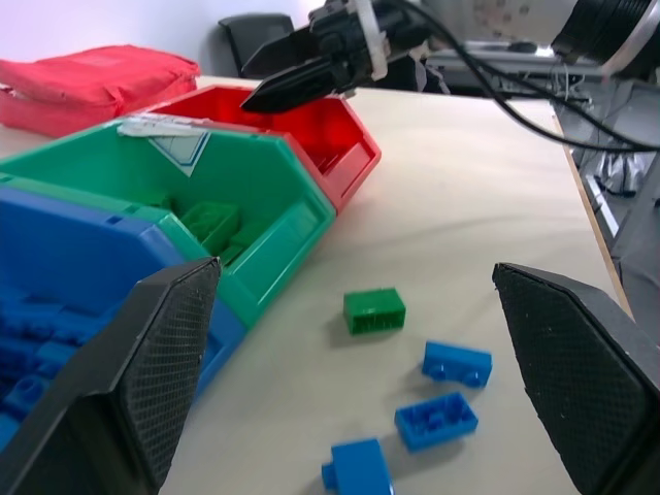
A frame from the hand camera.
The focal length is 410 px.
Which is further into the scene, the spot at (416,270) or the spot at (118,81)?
The spot at (118,81).
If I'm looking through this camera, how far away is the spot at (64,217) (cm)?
Around 18.6 centimeters.
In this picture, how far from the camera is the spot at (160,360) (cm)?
Around 6.6 centimeters.
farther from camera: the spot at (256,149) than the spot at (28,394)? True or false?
True.
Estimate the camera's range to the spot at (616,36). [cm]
Around 25.7 centimeters.
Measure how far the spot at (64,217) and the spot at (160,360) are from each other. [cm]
Around 15.6 centimeters.
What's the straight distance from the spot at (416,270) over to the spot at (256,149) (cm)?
Around 13.9 centimeters.
